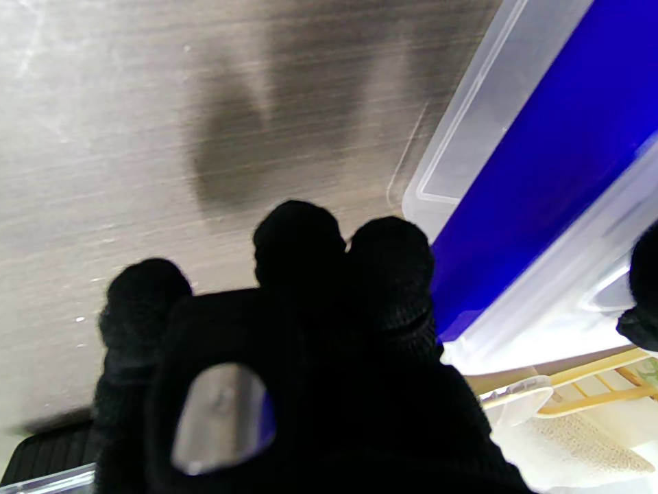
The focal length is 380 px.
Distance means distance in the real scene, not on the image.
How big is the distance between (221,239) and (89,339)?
92mm

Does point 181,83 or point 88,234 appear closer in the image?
point 181,83

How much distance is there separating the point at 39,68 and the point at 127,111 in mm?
21

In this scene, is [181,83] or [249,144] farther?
[249,144]

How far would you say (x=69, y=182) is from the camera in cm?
11.7

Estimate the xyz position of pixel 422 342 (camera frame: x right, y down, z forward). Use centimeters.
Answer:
(2.4, 2.4, 9.6)

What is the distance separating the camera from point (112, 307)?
88 mm

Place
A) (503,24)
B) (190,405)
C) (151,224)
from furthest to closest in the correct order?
(151,224) > (503,24) > (190,405)

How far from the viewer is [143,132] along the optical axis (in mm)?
111

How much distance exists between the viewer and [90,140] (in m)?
0.108

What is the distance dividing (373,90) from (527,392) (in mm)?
270

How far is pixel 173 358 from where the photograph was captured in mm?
66

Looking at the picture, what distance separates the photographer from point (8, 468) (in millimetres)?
228

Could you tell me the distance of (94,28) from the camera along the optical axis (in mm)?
88

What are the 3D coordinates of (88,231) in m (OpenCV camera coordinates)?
(-0.087, -0.006, 0.133)

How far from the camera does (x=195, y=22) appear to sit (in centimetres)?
9.3

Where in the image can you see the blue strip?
(565, 138)
